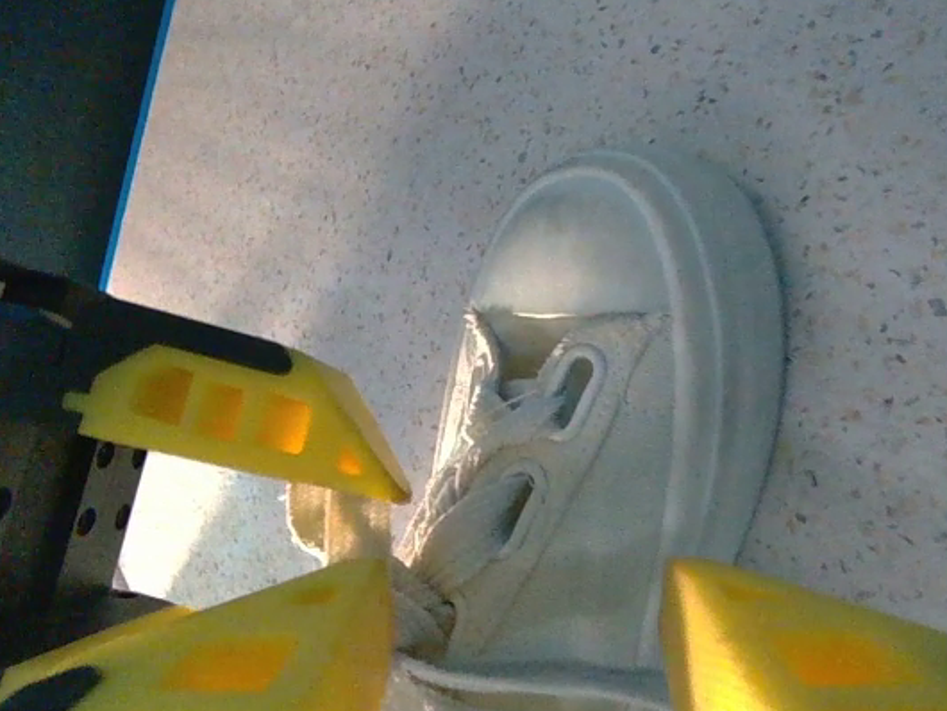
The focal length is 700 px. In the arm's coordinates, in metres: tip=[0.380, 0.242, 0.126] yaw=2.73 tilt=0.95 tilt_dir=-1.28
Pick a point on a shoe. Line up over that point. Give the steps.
Shoe: at (610, 417)
Where the gripper would land: (830, 537)
Offset right in the picture ≈ -0.029 m
Offset up in the picture ≈ 0.030 m
Picture right, in the arm's axes = (cos(yaw), sin(yaw)) = (cos(2.73), sin(2.73)) = (-0.916, 0.400)
Picture up, in the arm's axes = (-sin(yaw), cos(yaw)) = (-0.400, -0.916)
Move = offset right × picture right + offset up × picture up = -0.029 × (-0.916, 0.400) + 0.030 × (-0.400, -0.916) = (0.015, -0.039) m
Target = tip + move = (0.380, 0.242) + (0.015, -0.039) = (0.395, 0.203) m
Length of the move = √(0.015² + (-0.039)²) = 0.042 m
Lined up already (within 0.02 m)? 0.042 ≥ 0.02, so no
